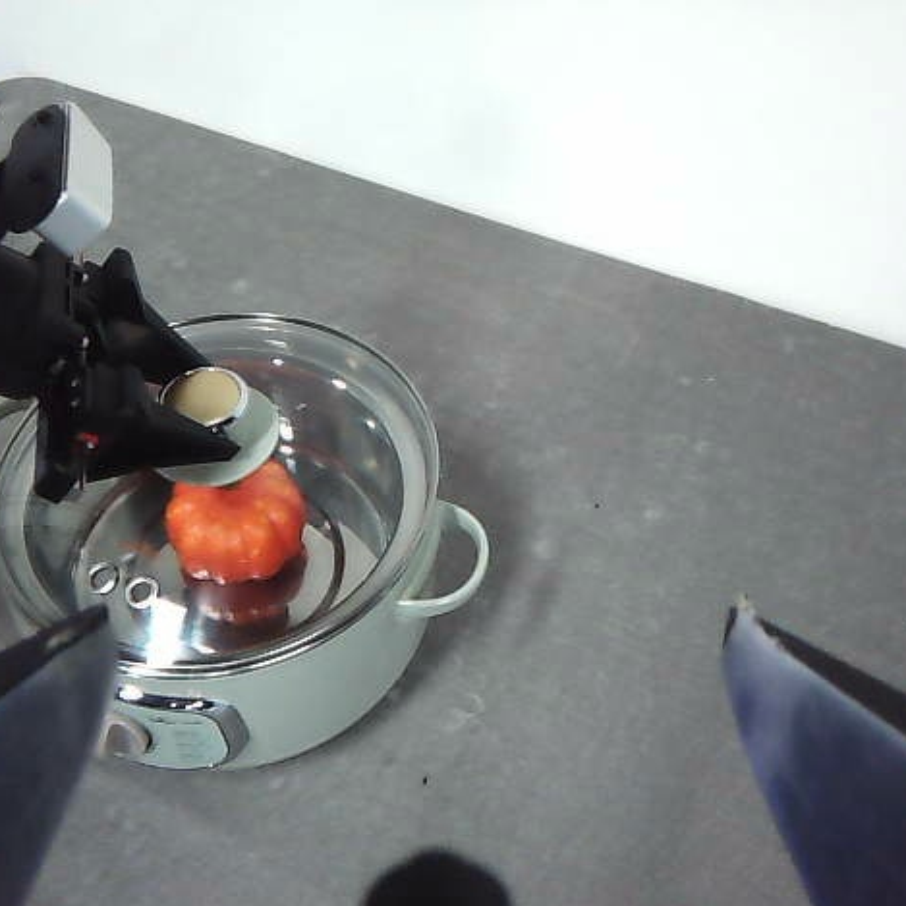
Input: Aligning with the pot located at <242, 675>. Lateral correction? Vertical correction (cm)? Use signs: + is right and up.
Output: [-8.4, -17.0]
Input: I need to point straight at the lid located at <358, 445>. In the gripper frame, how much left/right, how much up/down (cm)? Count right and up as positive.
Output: [-4.0, -11.7]
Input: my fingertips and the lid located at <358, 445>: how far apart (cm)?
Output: 41.8
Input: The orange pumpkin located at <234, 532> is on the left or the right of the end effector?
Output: left
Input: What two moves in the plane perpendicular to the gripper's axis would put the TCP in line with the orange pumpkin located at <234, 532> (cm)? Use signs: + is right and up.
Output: [-10.7, -14.5]
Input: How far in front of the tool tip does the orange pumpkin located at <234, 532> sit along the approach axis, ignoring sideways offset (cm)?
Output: 33.3
